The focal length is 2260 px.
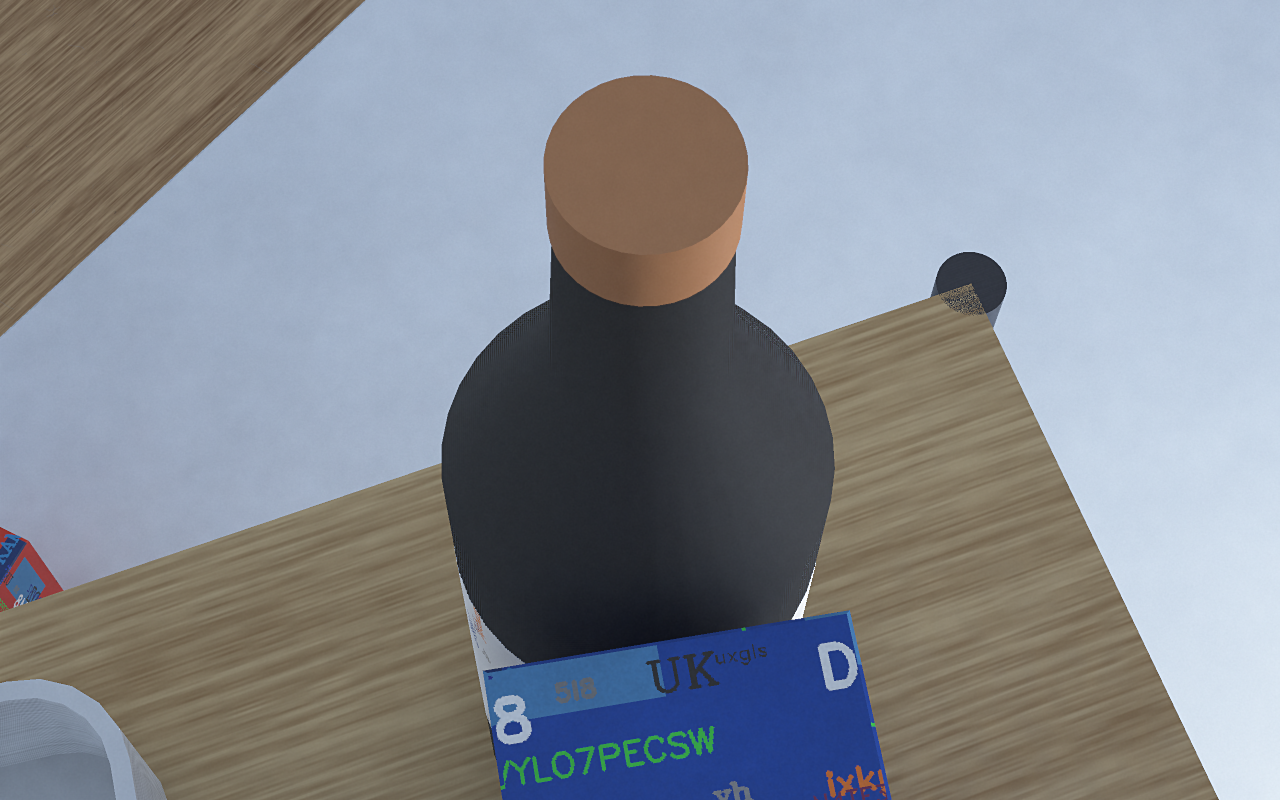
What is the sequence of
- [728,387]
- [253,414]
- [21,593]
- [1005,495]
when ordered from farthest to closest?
[253,414], [21,593], [1005,495], [728,387]

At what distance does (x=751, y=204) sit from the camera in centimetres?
117.0

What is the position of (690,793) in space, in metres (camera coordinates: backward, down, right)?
(-0.388, 0.068, 0.009)

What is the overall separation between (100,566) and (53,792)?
507 mm

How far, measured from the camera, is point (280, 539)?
0.625 meters

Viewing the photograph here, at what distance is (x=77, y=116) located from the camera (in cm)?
196.8

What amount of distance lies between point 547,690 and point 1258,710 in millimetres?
745

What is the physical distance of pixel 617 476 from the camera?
390 mm

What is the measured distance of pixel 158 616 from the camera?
61.6 cm

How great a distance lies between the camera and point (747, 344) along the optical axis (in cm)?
39.8

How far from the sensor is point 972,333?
65.2 cm

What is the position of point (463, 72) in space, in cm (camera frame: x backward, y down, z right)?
(-120.0, -17.4, -9.4)

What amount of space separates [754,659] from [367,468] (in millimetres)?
729

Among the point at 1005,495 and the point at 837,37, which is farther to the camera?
the point at 837,37

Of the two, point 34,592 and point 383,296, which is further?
point 383,296

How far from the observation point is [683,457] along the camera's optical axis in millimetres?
389

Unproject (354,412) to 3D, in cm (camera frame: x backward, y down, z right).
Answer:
(-112.2, 0.6, -14.2)

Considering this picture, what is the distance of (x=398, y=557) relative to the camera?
0.623 metres

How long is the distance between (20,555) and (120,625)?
36.3 cm

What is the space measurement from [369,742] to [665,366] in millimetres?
271

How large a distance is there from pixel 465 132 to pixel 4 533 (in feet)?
1.145

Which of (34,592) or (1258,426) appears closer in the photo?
(34,592)

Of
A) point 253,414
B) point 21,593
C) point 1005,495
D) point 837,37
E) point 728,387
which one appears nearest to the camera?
point 728,387
